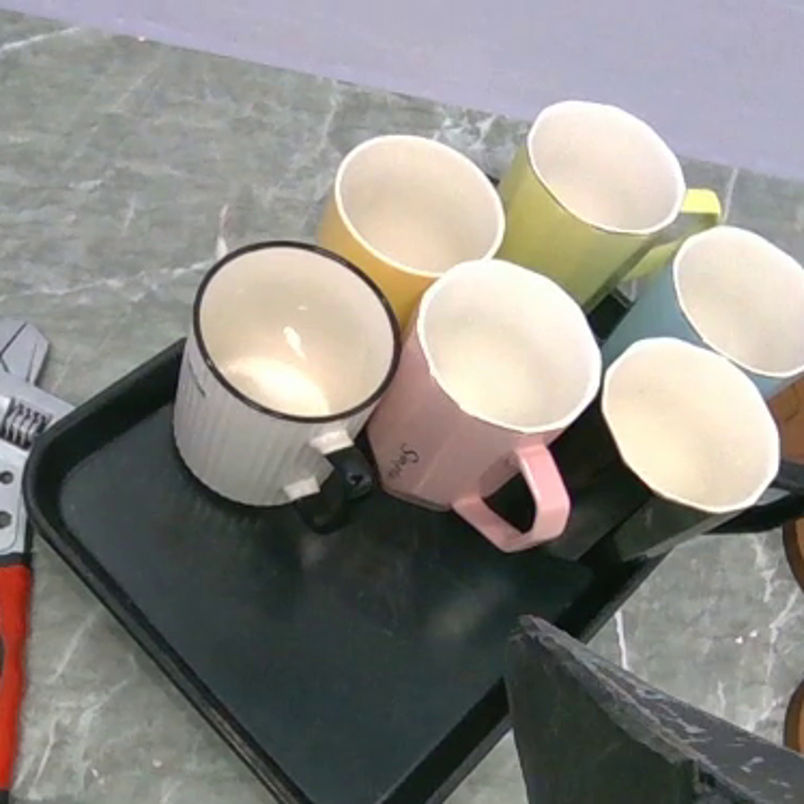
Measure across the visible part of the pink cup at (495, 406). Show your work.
Actual size ≈ 11.1 cm
Endpoints: (452, 510), (548, 280)
Size in pixels = sqrt((548 - 452)^2 + (510 - 280)^2) = 249 px
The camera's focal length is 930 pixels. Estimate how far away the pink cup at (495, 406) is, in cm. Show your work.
Depth = focal length * actual size / size in pixels = 930 * 11.1 / 249 = 41.5 cm
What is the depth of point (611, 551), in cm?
42.8
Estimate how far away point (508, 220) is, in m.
0.449
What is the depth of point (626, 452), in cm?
37.9
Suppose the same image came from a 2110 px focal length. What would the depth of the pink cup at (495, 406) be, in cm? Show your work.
Depth = focal length * actual size / size in pixels = 2110 * 11.1 / 249 = 94.1 cm
